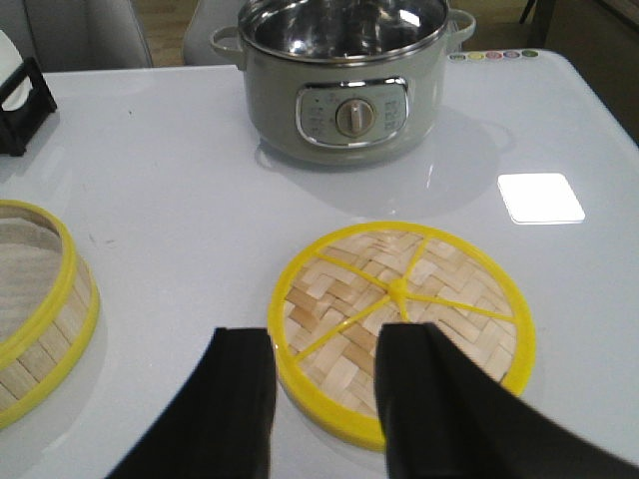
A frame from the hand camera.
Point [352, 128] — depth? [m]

I'd estimate 0.520 metres.

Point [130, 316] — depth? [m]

I'd estimate 0.449 metres.

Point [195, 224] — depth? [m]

I'd estimate 0.536 metres.

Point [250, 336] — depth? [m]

I'd estimate 0.107 metres.

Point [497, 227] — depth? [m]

I'd estimate 0.515 metres.

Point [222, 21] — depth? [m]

I'd estimate 0.853 metres.

